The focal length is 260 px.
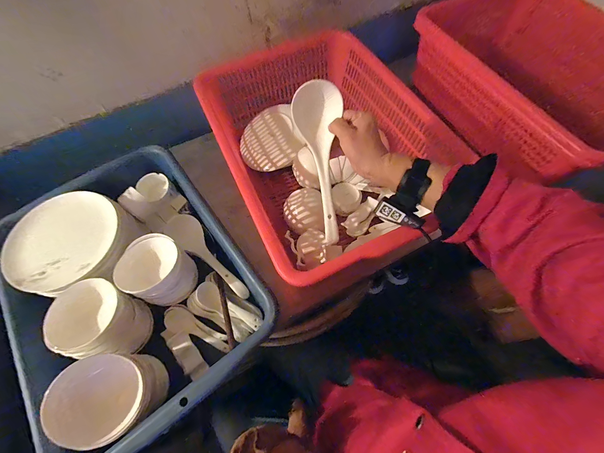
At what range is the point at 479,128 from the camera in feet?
2.267

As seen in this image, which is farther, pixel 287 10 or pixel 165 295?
pixel 287 10

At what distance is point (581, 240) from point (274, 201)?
552 millimetres

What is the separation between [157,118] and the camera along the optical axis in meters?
0.712

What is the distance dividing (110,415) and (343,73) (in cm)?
89.9

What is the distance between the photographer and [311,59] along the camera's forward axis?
77.2cm

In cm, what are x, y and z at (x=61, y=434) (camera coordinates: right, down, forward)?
(-31.1, 26.9, 34.2)

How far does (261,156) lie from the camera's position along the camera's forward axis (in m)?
0.709

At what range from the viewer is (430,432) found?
215mm

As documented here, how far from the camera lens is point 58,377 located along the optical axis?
364mm

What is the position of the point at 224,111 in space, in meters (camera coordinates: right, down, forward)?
(-0.216, -0.319, 0.734)

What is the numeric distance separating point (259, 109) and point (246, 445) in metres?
0.771

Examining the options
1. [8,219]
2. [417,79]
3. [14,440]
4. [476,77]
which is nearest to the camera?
[14,440]

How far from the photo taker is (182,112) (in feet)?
2.377

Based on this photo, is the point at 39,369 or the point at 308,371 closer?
the point at 39,369

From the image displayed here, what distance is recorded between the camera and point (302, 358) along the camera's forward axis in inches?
26.00

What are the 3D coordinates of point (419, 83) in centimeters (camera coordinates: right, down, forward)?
(35.8, -43.5, 80.4)

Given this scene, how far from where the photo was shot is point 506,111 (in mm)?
596

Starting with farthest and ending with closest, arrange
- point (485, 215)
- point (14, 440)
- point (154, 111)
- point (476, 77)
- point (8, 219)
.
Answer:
point (154, 111)
point (476, 77)
point (8, 219)
point (14, 440)
point (485, 215)

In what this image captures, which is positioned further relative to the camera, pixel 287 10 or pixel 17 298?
pixel 287 10

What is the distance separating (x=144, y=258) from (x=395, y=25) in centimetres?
92.4

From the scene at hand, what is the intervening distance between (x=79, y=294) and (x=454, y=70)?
94.3cm

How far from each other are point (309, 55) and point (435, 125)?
0.434 meters
